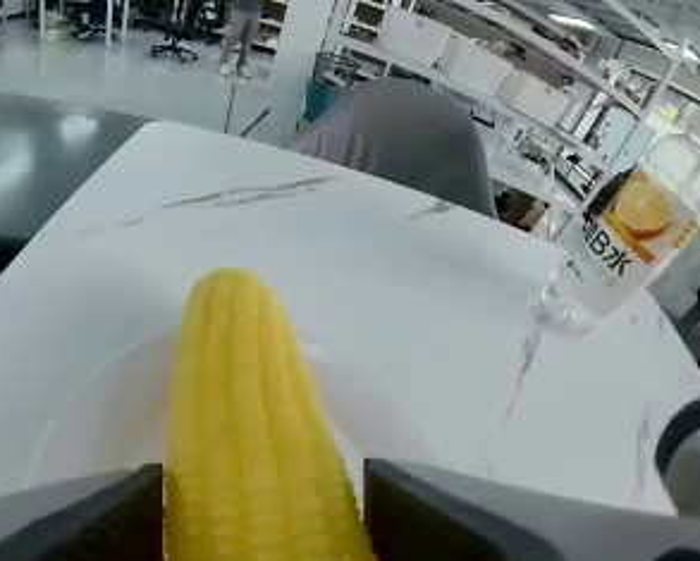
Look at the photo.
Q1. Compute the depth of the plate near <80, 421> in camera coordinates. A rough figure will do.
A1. 11 cm.

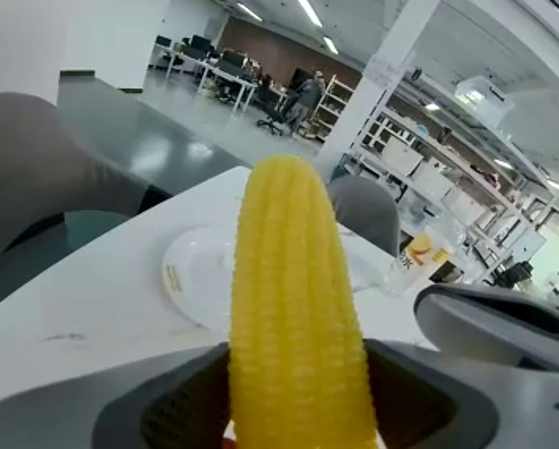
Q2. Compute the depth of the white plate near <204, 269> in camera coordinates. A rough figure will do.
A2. 28 cm.

